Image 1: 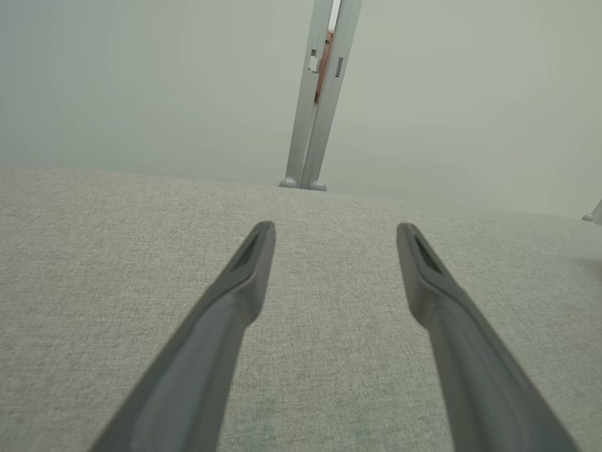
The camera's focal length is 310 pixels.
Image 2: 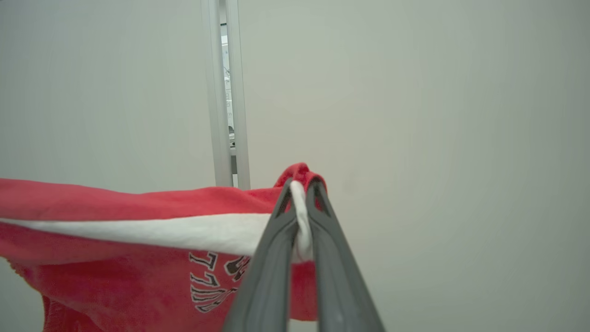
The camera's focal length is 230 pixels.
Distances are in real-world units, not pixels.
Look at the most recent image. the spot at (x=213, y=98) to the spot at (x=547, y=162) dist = 75.6 centimetres
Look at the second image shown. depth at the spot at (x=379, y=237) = 50.4 centimetres
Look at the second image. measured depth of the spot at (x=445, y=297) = 48.6 centimetres
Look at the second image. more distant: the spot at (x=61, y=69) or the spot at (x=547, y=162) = The spot at (x=61, y=69)
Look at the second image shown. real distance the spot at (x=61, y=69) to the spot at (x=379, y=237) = 94.9 centimetres
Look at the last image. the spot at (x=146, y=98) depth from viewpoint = 57.6 centimetres
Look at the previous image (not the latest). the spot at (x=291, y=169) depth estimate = 68.3 centimetres
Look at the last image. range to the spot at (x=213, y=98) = 55.9 centimetres
